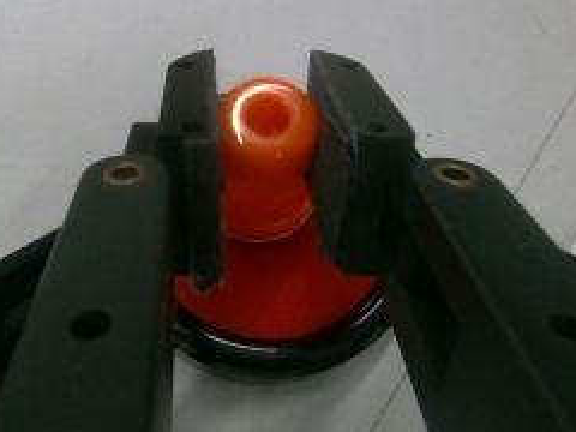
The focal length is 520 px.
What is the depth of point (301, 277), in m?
0.11
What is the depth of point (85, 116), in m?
0.14
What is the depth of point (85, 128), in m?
0.14
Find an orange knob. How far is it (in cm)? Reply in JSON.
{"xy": [265, 111], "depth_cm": 9.9}
